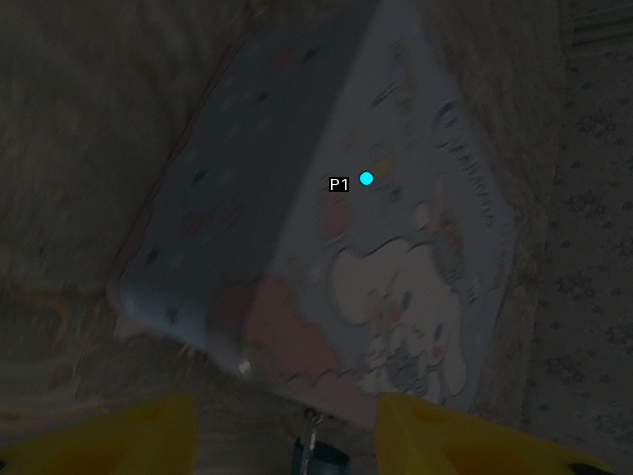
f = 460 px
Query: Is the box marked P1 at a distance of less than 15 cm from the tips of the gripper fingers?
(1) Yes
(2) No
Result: (1)
